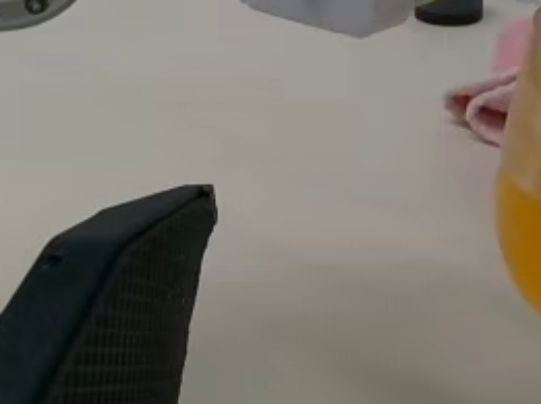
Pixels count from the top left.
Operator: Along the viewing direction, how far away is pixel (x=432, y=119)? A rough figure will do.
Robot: 52 cm
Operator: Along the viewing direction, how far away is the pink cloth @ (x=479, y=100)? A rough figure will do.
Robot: 49 cm
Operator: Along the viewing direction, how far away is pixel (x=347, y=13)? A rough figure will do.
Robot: 19 cm
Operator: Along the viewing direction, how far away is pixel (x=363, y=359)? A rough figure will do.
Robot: 34 cm
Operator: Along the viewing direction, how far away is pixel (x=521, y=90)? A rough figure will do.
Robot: 20 cm
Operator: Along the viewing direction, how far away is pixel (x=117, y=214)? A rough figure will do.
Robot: 9 cm
